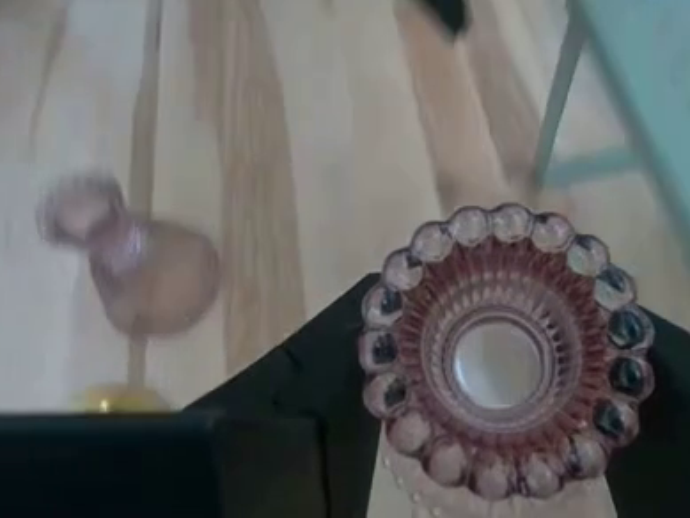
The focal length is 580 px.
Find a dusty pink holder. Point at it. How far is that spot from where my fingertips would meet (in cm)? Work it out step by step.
Where the fingertips would meet: pixel (483, 301), depth ≈ 10.9 cm
Dusty pink holder: pixel (506, 339), depth ≈ 7.7 cm
Ahead = object depth - fingertip depth = 7.7 - 10.9 = -3.2 cm
Right of the fingertips ≈ 0.0 cm
Down from the fingertips ≈ 0.0 cm
Straight-line distance = √(ahead² + right² + down²) = √((-3.2)² + 0.0² + 0.0²) = 3.2 cm
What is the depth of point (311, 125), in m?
0.391
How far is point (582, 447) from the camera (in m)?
0.070
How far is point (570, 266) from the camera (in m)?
0.079
